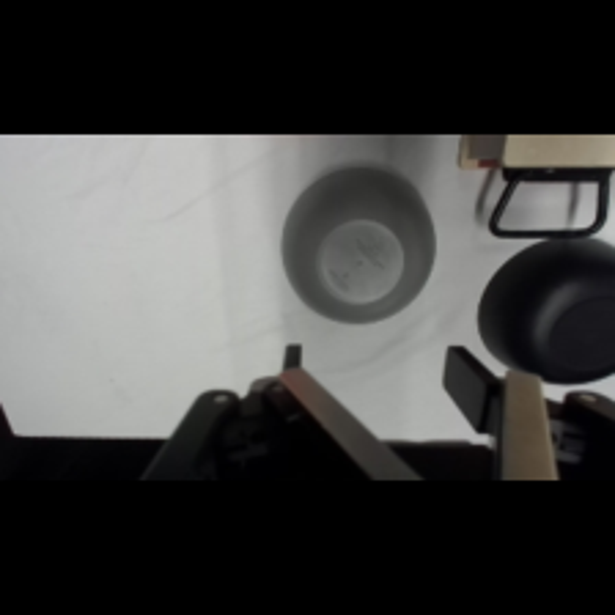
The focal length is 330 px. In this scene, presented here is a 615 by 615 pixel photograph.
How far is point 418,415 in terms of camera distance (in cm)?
46.3

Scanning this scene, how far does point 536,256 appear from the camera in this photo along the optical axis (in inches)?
14.43

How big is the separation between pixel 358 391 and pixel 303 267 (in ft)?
0.675

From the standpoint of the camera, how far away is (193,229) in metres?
0.390

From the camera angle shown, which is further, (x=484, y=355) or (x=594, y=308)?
(x=484, y=355)

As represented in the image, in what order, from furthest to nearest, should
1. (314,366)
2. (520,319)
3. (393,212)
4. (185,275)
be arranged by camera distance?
(314,366) → (185,275) → (520,319) → (393,212)

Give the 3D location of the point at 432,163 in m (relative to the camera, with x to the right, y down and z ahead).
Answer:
(0.131, -0.158, 0.352)

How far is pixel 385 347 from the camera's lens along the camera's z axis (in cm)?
42.9

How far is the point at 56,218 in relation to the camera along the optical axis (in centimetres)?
39.5

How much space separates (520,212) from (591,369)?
0.632 ft

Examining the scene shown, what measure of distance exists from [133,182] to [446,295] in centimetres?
38.7

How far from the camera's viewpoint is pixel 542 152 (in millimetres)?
248

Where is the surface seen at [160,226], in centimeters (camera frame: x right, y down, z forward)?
(-17.5, -10.1, 39.2)

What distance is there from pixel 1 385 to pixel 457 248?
655mm

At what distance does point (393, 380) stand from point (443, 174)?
0.258 m

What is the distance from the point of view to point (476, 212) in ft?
1.202

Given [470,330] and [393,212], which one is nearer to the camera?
[393,212]

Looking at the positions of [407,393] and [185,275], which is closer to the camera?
[185,275]

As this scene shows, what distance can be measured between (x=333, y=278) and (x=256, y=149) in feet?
0.541

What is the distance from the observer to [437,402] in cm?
45.3

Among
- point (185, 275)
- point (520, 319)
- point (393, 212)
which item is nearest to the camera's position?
point (393, 212)

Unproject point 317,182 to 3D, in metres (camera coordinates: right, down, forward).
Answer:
(0.009, -0.139, 0.357)

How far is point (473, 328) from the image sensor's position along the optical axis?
1.355 ft
